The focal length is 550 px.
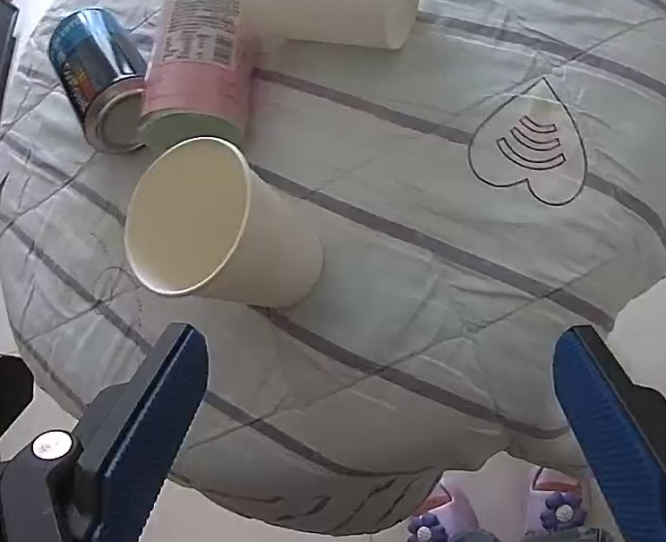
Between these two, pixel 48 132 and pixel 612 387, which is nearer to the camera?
pixel 612 387

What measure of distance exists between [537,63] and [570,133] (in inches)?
1.82

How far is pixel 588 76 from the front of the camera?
0.839 feet

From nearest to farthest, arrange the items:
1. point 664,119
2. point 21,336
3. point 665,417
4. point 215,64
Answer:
point 665,417
point 664,119
point 215,64
point 21,336

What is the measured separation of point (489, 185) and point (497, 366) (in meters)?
0.090

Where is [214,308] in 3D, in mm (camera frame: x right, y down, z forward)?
(-68, 23, 315)

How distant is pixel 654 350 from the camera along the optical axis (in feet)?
2.648

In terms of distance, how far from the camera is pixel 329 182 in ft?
0.990

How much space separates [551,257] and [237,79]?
0.650 ft

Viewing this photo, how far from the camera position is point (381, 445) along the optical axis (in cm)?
27.0

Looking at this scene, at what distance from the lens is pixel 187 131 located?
11.93 inches

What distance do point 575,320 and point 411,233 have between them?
0.304ft

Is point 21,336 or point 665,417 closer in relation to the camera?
point 665,417

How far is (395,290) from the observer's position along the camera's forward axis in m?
0.275

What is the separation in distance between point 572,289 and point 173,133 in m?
0.233

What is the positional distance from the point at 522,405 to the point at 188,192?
18.6 cm

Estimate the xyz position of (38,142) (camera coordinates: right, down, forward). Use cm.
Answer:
(-25.5, -10.0, 41.7)

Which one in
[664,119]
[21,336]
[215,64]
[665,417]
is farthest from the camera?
[21,336]

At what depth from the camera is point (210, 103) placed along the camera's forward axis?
0.288m

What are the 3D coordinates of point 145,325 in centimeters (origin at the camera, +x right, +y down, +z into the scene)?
(-11.7, 3.6, 33.3)

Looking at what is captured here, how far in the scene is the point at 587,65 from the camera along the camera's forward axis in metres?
0.257

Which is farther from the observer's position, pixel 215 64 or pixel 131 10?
pixel 131 10

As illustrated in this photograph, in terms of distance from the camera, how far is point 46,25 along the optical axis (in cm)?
45.8
